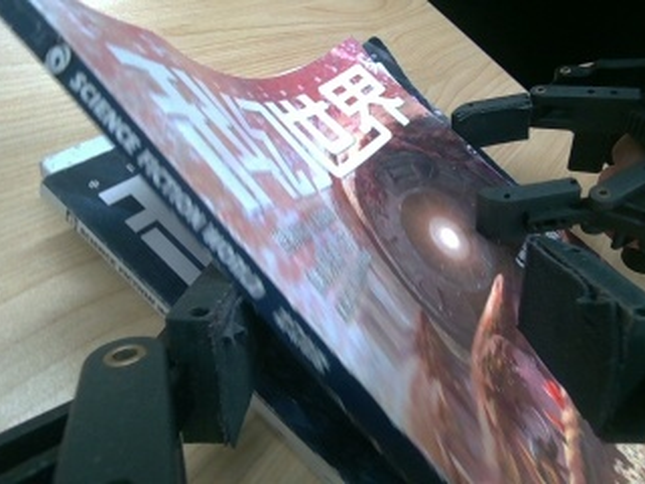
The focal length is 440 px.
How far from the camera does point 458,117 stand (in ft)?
0.703

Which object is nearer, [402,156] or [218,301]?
[218,301]

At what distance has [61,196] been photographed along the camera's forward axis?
0.132 m

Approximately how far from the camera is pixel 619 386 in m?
0.066

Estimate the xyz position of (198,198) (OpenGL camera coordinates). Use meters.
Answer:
(-0.027, 0.010, -0.098)

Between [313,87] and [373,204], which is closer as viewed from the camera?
[373,204]

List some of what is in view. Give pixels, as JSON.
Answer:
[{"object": "cover", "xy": [347, 232]}]

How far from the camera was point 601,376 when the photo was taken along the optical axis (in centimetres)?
6.9

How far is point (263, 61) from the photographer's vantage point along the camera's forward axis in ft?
0.823

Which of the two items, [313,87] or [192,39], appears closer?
[313,87]

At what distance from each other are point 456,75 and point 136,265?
30.2 centimetres

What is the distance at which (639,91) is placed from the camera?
196mm

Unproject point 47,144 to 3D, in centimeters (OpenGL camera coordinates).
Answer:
(-10.3, 3.7, -17.0)

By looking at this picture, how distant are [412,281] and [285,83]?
0.102 meters

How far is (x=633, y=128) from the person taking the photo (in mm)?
195

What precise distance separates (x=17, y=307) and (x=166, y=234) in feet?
0.160

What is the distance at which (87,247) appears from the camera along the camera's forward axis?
15.5 centimetres

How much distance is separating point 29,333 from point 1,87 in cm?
10.2
